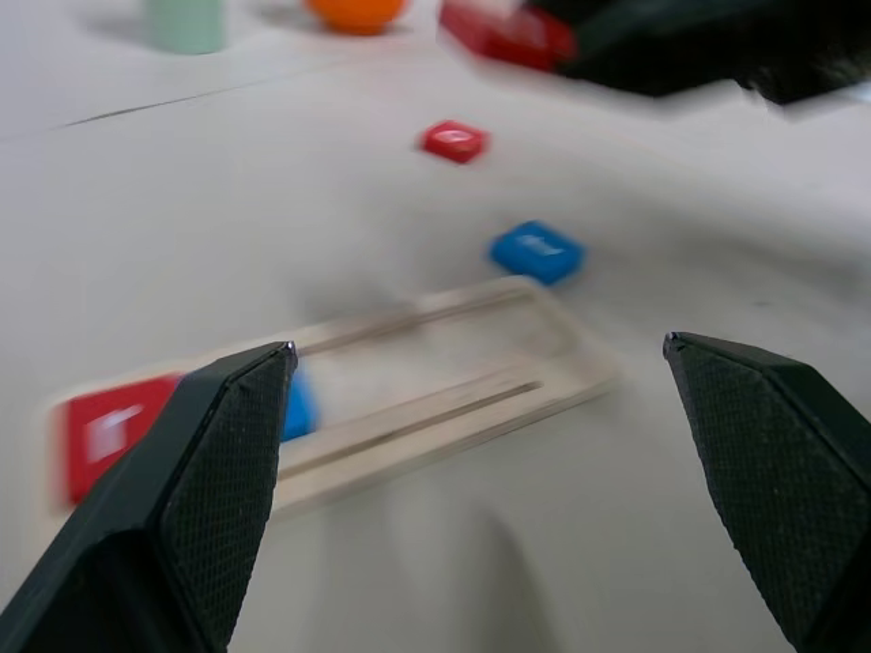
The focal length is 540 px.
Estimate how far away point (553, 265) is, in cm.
21.7
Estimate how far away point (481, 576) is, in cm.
12.8
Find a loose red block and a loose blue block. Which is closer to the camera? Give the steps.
Loose red block: pixel (455, 140), depth ≈ 29.5 cm
Loose blue block: pixel (538, 252), depth ≈ 22.3 cm
Compare the depths: 22.3 < 29.5
Closer to the camera: loose blue block
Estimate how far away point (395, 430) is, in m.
0.150
